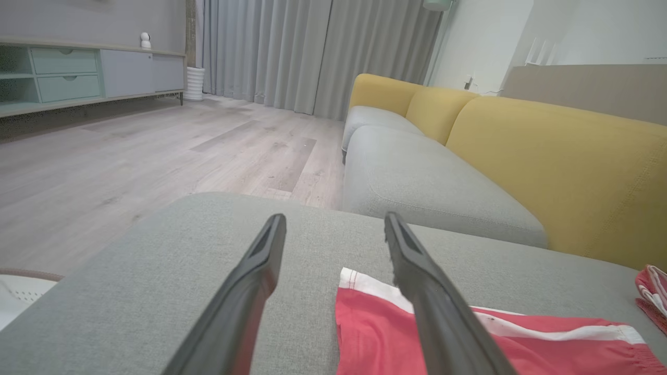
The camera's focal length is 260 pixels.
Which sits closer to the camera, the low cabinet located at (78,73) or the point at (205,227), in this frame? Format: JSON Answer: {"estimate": "point at (205,227)"}
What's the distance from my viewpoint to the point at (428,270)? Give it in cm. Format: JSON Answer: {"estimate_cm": 7.4}
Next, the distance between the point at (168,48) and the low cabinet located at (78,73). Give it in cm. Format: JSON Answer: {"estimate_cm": 149.6}
